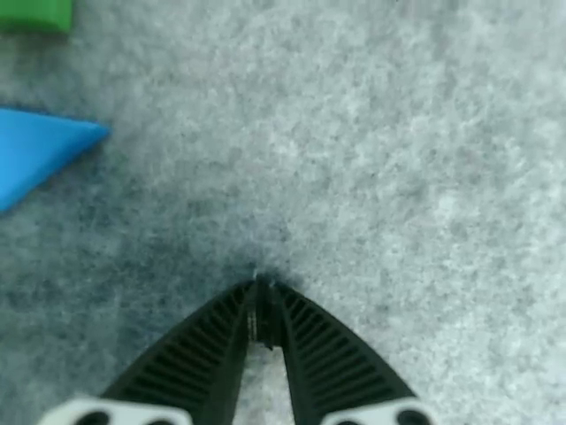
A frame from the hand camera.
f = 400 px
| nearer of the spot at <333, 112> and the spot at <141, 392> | The spot at <141, 392>. |
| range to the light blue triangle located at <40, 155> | 10.7 cm. |
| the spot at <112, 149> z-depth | 11.4 cm. |
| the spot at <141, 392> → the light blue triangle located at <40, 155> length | 6.9 cm. |
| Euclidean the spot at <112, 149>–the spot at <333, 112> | 6.4 cm. |
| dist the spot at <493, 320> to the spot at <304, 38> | 9.6 cm. |
